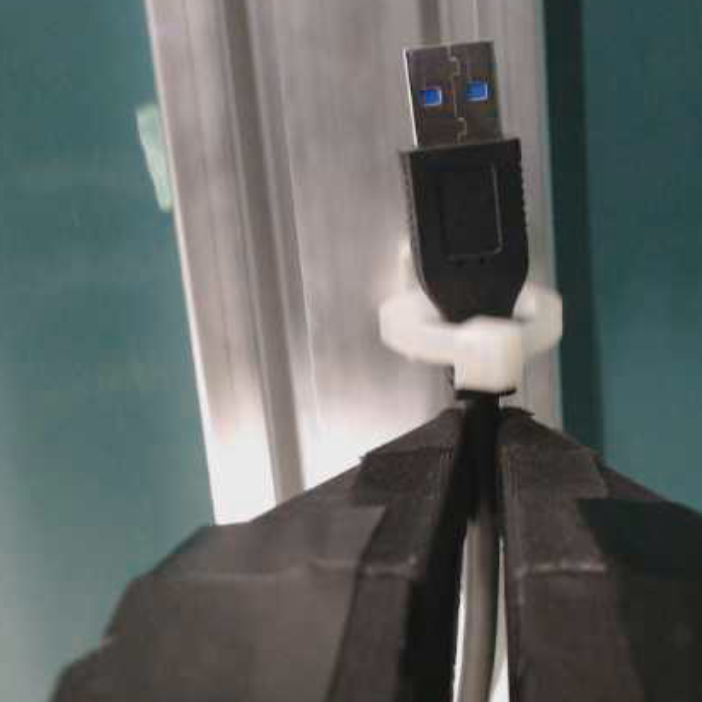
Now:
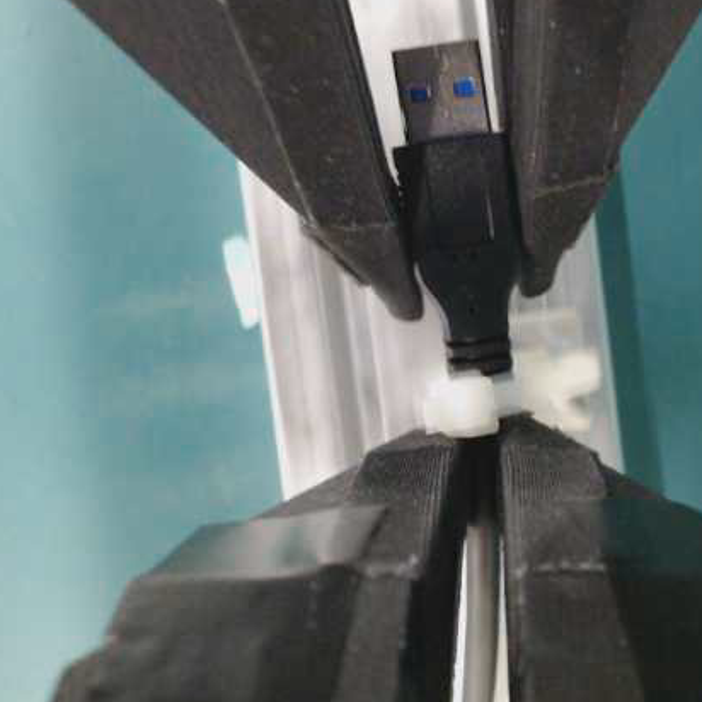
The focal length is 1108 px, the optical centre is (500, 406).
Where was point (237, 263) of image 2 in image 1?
[151, 136]
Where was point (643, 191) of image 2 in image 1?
[604, 82]
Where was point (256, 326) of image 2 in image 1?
[171, 211]
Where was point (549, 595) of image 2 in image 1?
on the gripper
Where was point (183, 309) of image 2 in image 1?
[90, 186]
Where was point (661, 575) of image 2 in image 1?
on the gripper
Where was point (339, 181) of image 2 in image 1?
moved
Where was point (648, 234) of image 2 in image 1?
[606, 131]
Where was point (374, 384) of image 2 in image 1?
[300, 296]
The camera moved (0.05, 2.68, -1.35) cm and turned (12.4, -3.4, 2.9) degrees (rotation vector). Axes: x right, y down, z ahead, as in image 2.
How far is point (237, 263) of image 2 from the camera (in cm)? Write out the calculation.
In image 1: (151, 136)
Lens distortion: small
With the camera's turn undone = (151, 136) rotated by (-12.4, 3.4, -2.9) degrees = (224, 399)
Shift in y = 399 - 263 = 136 px
Pixels from centre = 399 - 406 = -7 px
Depth = (focal length · move down - pixels from centre · move ahead) / shift = (1108 · 2.68 - (-7) · (-1.35)) / 136 = (2969.44 - 9.45) / 136 = 2959.99 / 136 = 21.8 cm
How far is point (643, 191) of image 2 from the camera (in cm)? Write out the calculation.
In image 1: (604, 82)
Lens distortion: small
With the camera's turn undone = (604, 82) rotated by (-12.4, 3.4, -2.9) degrees = (656, 323)
Shift in y = 323 - 191 = 132 px
Pixels from centre = 323 - 406 = -83 px
Depth = (focal length · move down - pixels from centre · move ahead) / shift = (1108 · 2.68 - (-83) · (-1.35)) / 132 = (2969.44 - 112.05) / 132 = 2857.39 / 132 = 21.6 cm
